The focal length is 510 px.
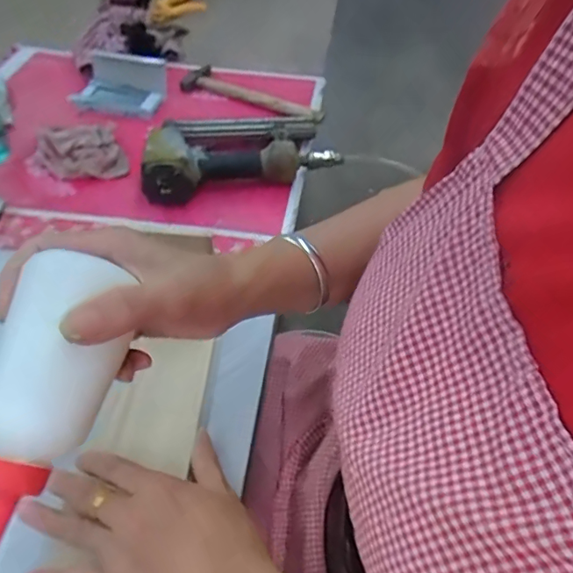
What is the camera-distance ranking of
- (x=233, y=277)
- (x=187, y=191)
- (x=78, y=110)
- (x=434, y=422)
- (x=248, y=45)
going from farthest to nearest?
(x=248, y=45) > (x=78, y=110) > (x=187, y=191) > (x=233, y=277) > (x=434, y=422)

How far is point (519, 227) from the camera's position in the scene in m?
0.205

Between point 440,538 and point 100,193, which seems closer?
point 440,538

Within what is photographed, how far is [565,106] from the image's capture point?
0.680 ft

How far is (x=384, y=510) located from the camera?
20.6 cm

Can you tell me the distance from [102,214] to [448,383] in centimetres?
53.8

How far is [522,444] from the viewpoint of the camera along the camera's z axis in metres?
0.173

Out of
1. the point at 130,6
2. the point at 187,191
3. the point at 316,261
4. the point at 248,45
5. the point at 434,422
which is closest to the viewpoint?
the point at 434,422

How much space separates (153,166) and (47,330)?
397 mm

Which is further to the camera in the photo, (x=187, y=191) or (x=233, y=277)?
(x=187, y=191)

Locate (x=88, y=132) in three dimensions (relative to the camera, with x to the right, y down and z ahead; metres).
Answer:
(-0.276, -0.215, 0.701)

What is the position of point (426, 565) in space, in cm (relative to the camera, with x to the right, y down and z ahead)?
(5.0, 10.1, 18.2)

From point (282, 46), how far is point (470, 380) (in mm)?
1094

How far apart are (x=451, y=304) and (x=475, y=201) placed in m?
0.049

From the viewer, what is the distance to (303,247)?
35.8 centimetres

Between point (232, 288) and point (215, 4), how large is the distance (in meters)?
1.009

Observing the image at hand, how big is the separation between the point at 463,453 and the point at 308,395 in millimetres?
346

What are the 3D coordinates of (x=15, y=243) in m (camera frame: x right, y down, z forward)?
(-0.324, -0.051, 0.601)

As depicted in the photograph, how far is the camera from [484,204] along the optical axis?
223mm

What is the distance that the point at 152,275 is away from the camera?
27.2 cm

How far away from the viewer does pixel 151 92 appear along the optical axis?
31.25 inches

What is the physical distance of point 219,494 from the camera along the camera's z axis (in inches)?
14.24

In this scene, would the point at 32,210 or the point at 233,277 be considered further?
the point at 32,210
